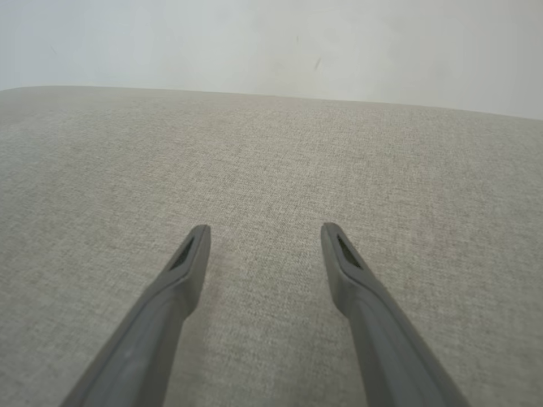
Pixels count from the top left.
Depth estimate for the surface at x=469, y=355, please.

3.1 inches

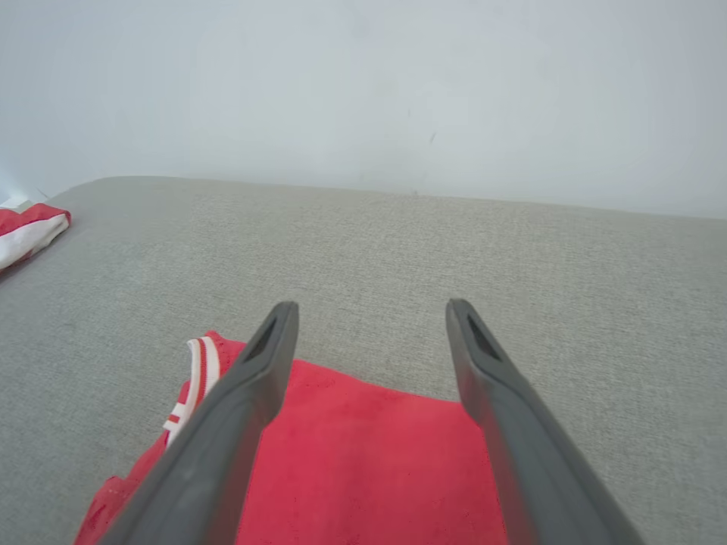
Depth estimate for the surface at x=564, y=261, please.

11.3 inches

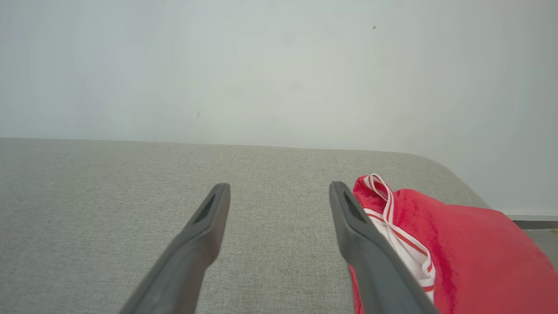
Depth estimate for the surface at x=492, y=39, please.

20.2 inches

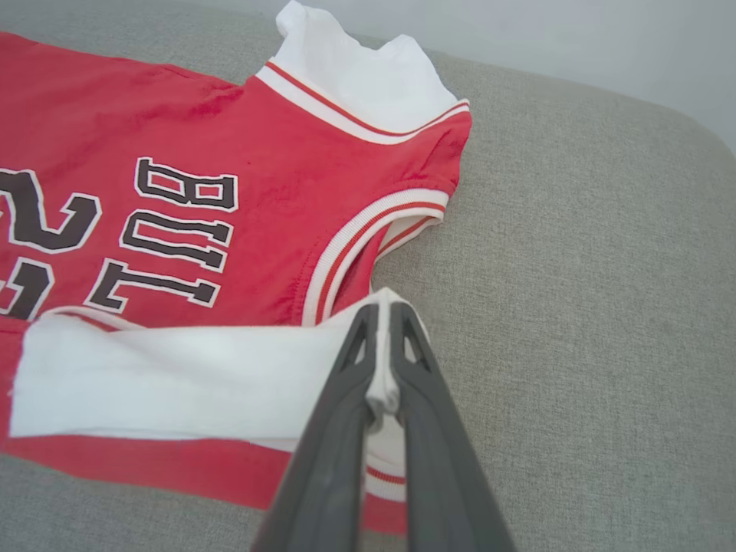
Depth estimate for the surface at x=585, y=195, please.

10.2 inches

